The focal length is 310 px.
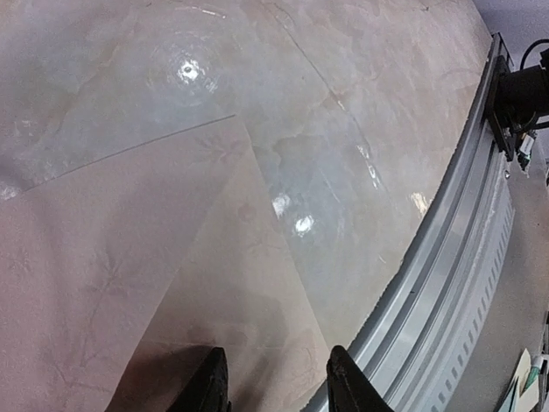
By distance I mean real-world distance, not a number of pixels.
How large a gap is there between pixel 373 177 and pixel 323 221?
0.129ft

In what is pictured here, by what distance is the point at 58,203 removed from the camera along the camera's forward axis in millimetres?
75

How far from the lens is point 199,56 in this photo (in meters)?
0.102

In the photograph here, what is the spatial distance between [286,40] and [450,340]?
0.686ft

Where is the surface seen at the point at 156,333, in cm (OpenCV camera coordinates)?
(-3.7, 4.0, 8.6)

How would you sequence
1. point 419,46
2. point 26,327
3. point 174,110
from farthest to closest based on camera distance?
point 419,46 → point 174,110 → point 26,327

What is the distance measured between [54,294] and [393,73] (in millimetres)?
196

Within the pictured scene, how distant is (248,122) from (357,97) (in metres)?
0.066

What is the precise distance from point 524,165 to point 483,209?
21.0cm

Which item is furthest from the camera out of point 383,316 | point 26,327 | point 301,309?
point 383,316

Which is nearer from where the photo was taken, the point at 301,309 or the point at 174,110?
the point at 174,110

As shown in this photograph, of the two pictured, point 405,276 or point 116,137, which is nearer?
point 116,137

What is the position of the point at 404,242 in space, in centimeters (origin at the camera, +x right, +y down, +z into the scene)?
(7.0, 1.9, 15.5)

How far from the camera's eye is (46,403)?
0.064m

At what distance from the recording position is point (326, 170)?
12.8 cm

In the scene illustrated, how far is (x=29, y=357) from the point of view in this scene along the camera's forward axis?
64 millimetres

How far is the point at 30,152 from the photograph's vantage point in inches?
2.78

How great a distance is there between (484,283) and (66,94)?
0.293 metres

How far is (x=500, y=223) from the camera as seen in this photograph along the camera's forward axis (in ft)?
0.789

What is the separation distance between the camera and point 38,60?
2.81 inches

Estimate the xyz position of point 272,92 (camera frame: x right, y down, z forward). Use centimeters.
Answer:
(-0.1, -4.5, 11.8)

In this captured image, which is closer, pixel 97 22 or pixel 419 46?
pixel 97 22

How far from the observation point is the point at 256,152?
111 mm
